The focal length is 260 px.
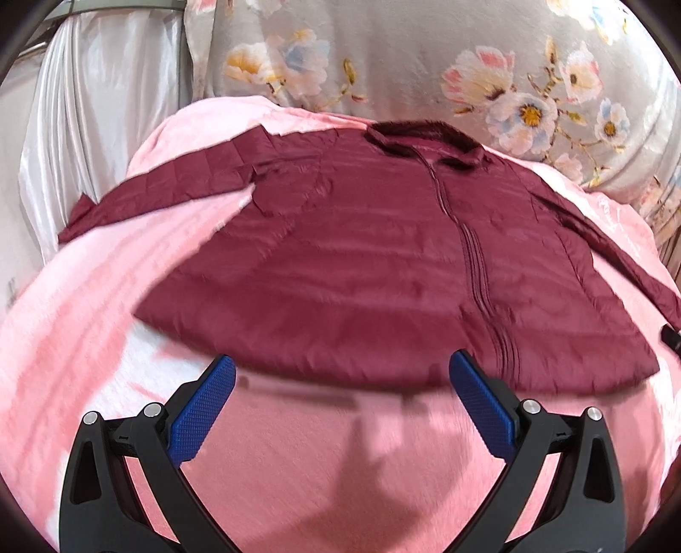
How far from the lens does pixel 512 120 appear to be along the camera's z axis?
47.7 centimetres

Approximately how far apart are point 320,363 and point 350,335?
2.4cm

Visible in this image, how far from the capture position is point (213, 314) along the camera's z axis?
148 millimetres

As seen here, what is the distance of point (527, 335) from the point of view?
0.145m

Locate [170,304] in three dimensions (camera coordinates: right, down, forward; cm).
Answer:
(-11.8, 2.0, 15.4)

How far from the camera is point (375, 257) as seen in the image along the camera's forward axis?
20.8 centimetres

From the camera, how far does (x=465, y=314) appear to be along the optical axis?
0.163 metres

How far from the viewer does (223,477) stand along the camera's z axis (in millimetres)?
103

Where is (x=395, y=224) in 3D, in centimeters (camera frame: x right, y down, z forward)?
(5.2, -4.9, 24.1)

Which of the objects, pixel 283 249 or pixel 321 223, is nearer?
pixel 283 249

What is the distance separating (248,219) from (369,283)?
160 mm

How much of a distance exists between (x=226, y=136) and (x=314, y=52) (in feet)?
0.997

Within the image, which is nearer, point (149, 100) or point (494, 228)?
point (494, 228)

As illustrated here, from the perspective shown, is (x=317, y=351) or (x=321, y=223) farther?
(x=321, y=223)

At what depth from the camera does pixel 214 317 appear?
0.146 meters

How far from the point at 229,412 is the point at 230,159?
393 millimetres

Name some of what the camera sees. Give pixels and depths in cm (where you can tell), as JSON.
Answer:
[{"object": "white satin curtain", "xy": [85, 119]}, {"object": "pink blanket", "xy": [319, 460], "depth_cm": 11.8}, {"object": "grey floral cloth", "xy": [426, 64], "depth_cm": 42.1}, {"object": "dark red puffer jacket", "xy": [375, 264], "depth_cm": 20.0}]

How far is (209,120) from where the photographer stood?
435 millimetres
